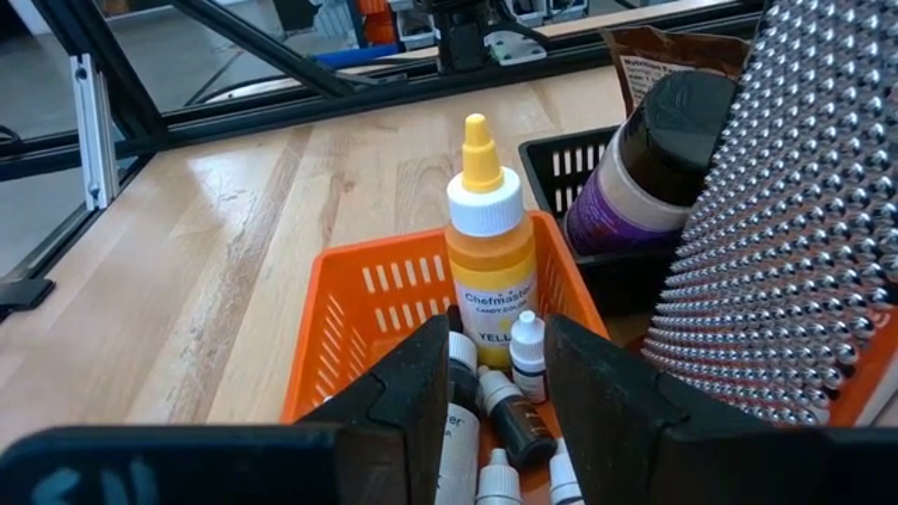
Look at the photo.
The approach-axis offset between the TCP and the yellow squeeze bottle is 0.060 m.
Lining my fingers up with the grater takes a sideways move of 0.064 m right.
The grater is at a depth of 0.104 m.
